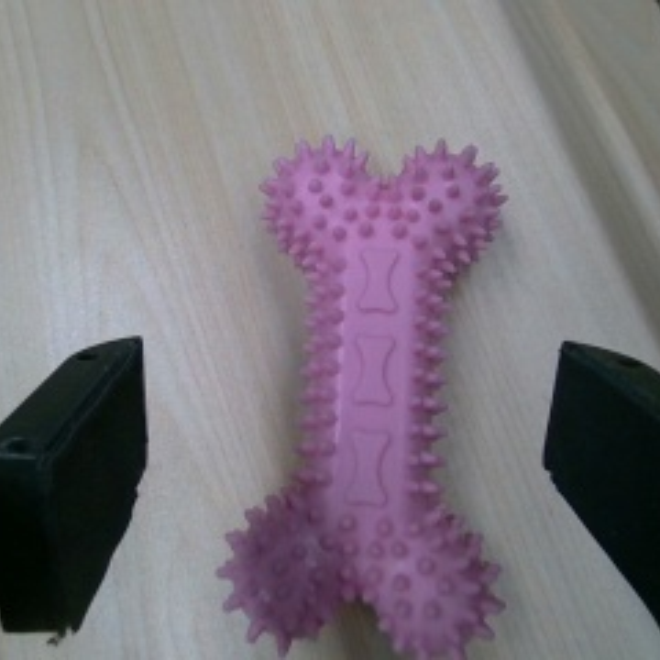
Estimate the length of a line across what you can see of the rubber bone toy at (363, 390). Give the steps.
Physical size ≈ 9.3 cm
Opposite edges: (360, 596), (368, 176)
Size in pixels = √((368 − 360)² + (596 − 176)²) = 420 px
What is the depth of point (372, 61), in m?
0.180
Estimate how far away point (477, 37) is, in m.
0.179
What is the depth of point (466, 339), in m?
0.157
